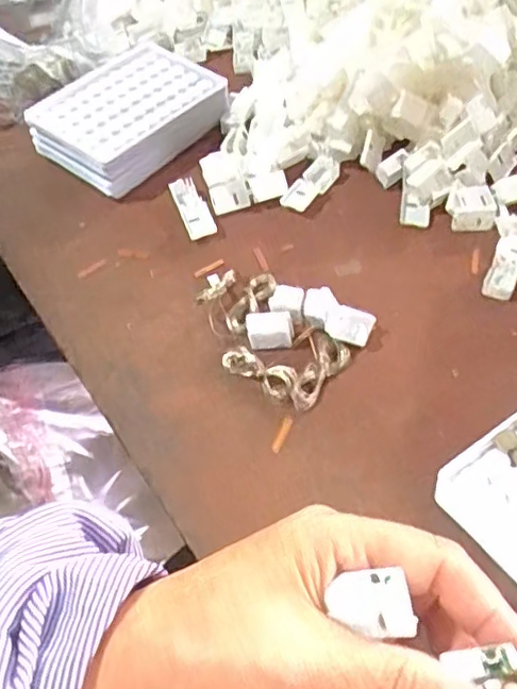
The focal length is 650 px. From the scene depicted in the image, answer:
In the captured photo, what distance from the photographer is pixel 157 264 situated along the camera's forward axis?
447 mm

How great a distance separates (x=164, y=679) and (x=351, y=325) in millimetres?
222

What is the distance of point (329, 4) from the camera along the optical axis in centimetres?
51.5

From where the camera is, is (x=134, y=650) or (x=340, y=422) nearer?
(x=134, y=650)

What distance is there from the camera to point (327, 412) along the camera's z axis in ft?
1.214

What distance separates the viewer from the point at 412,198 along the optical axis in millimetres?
453

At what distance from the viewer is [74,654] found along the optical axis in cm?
22.2

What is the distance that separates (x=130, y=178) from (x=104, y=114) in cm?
5.9

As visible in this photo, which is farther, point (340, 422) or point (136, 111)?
point (136, 111)

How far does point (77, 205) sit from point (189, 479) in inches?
9.41

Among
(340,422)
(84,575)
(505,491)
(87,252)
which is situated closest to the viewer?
(84,575)

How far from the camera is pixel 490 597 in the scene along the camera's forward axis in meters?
0.217

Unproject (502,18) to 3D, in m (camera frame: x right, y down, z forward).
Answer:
(0.176, -0.236, 0.460)

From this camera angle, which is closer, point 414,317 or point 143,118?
point 414,317

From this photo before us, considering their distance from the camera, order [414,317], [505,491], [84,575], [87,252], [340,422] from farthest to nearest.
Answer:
1. [87,252]
2. [414,317]
3. [340,422]
4. [505,491]
5. [84,575]

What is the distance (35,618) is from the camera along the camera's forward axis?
227 millimetres

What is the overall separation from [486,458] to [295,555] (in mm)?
135

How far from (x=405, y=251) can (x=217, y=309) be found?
0.137 meters

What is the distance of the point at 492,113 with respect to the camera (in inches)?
18.20

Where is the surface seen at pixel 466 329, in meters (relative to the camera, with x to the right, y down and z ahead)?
(0.128, -0.010, 0.397)

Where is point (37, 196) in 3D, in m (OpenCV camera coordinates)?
(-0.165, -0.111, 0.485)

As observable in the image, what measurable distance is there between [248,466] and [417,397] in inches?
4.10

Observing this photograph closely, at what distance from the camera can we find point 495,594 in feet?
0.713
